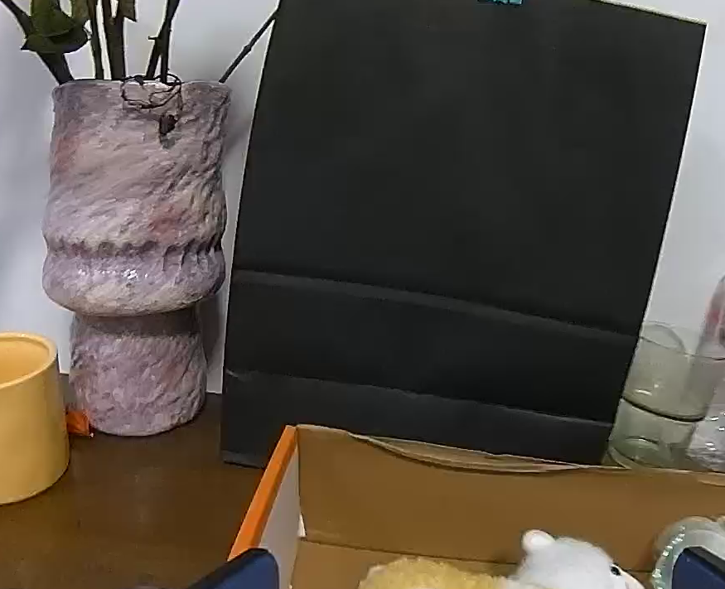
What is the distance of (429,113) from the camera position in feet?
1.144

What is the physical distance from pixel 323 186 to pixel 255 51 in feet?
0.499

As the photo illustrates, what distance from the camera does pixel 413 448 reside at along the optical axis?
12.04 inches

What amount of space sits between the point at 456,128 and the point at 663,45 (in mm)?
133

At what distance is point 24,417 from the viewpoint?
0.323 metres

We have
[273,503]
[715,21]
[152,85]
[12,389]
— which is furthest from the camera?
[715,21]

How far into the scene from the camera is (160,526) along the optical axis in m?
0.327

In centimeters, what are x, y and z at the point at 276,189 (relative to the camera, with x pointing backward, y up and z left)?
(-36.3, 6.3, 5.2)

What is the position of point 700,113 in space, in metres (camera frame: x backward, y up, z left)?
(-0.428, 0.156, -0.259)

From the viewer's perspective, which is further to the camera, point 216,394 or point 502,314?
point 216,394

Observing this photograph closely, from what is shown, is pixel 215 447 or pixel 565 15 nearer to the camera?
pixel 565 15

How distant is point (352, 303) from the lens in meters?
0.375

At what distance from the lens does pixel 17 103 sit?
47.8 centimetres

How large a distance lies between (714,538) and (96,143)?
0.418 m

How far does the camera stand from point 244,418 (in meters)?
0.393

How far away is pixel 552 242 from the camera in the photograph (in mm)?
352

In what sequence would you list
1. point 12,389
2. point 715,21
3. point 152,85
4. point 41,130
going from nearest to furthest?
point 12,389
point 152,85
point 715,21
point 41,130

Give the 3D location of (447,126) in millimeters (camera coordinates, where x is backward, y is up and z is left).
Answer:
(-349, 98, -46)

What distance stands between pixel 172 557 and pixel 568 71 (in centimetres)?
34.9

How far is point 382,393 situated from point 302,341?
60 millimetres

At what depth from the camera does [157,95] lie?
13.66 inches

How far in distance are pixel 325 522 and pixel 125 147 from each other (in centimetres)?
24.8
